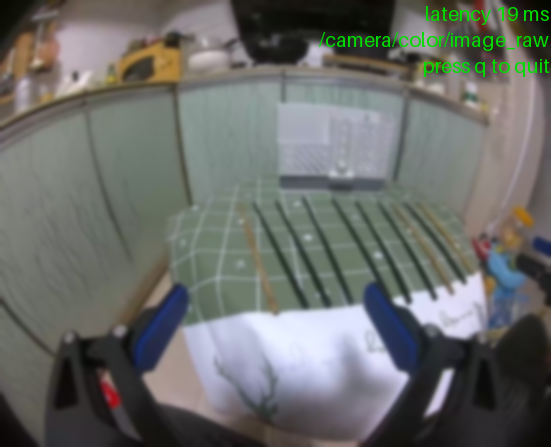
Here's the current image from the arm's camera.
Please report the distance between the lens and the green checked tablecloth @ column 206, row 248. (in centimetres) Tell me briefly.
28.9 cm, roughly.
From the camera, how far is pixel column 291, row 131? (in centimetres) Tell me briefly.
The camera is 38.3 cm from pixel column 291, row 131.
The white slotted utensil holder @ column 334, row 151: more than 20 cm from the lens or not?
yes
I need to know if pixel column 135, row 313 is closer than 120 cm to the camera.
yes
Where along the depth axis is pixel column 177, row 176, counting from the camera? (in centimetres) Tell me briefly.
I'd say 84.5 cm.
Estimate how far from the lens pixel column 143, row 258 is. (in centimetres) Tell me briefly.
The camera is 67.7 cm from pixel column 143, row 258.
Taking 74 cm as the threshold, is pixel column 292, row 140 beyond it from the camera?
no
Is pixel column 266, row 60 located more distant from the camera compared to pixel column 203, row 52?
yes
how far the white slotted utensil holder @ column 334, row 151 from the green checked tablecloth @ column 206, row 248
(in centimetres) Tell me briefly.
Estimated: 29.8 cm.
